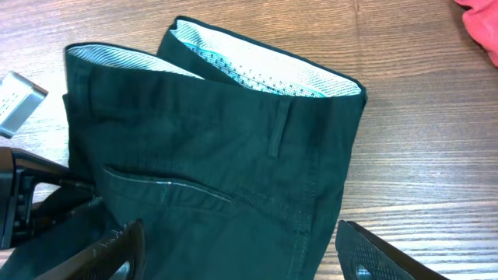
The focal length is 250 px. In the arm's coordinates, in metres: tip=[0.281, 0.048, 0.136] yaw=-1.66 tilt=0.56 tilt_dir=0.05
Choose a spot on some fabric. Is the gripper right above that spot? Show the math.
Fabric: at (213, 123)
Spot straight below the gripper: (260, 196)
Error right in the picture ≈ -0.044 m
Error up in the picture ≈ 0.067 m
Picture right, in the arm's axes = (cos(yaw), sin(yaw)) = (cos(-1.66), sin(-1.66)) = (-0.089, -0.996)
Picture up, in the arm's axes = (-sin(yaw), cos(yaw)) = (0.996, -0.089)
Move = error right · picture right + error up · picture up = -0.044 · (-0.089, -0.996) + 0.067 · (0.996, -0.089) = (0.071, 0.038) m
New position = tip + move = (0.281, 0.048) + (0.071, 0.038) = (0.352, 0.086) m
Length of the move = √(0.071² + 0.038²) = 0.081 m
Lined up (within 0.02 m)? 0.081 ≥ 0.02, so no
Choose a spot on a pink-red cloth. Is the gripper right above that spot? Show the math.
Pink-red cloth: at (481, 15)
Spot straight below the gripper: (260, 196)
Error right in the picture ≈ 0.199 m
Error up in the picture ≈ 0.161 m
Picture right, in the arm's axes = (cos(yaw), sin(yaw)) = (cos(-1.66), sin(-1.66)) = (-0.089, -0.996)
Picture up, in the arm's axes = (-sin(yaw), cos(yaw)) = (0.996, -0.089)
Move = error right · picture right + error up · picture up = 0.199 · (-0.089, -0.996) + 0.161 · (0.996, -0.089) = (0.143, -0.213) m
New position = tip + move = (0.281, 0.048) + (0.143, -0.213) = (0.424, -0.165) m
Length of the move = √(0.143² + (-0.213)²) = 0.257 m
Lined up (within 0.02 m)? 0.257 ≥ 0.02, so no
